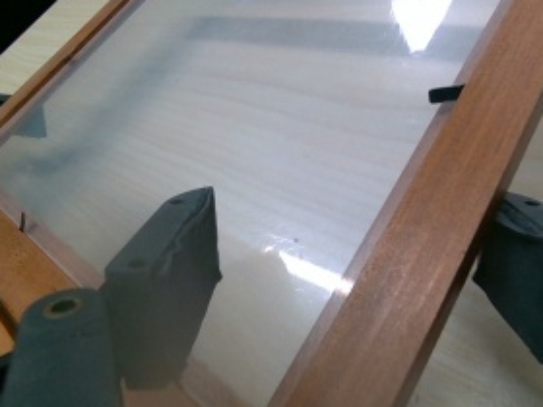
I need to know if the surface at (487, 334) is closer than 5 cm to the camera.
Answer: No.
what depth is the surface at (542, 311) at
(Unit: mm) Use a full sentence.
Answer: The distance from the camera to the surface at (542, 311) is 72 mm.
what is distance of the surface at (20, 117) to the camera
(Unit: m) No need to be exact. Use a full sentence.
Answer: From where the picture was taken, the surface at (20, 117) is about 0.26 m away.
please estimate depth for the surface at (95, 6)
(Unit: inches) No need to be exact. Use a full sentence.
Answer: The surface at (95, 6) appears at a camera distance of 17 in.
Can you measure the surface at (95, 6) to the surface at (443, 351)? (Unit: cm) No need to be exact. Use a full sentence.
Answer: The segment joining the surface at (95, 6) and the surface at (443, 351) has a length of 46 cm.
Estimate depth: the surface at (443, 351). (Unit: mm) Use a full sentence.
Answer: The surface at (443, 351) is at a depth of 115 mm.
